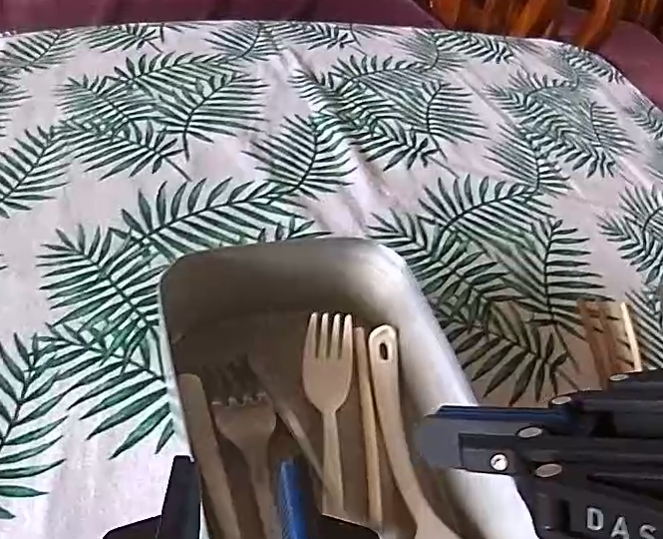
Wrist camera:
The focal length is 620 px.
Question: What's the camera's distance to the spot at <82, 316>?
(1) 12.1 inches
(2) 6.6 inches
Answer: 1

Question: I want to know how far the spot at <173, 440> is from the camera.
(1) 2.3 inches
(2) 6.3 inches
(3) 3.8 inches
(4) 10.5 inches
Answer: 4

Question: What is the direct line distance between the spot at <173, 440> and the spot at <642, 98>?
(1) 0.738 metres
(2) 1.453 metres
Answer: 1

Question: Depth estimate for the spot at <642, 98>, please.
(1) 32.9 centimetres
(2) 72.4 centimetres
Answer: 2

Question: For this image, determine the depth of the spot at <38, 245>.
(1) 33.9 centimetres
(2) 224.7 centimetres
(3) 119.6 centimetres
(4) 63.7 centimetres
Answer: 1

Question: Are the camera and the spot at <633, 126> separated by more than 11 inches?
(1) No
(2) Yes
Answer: 2

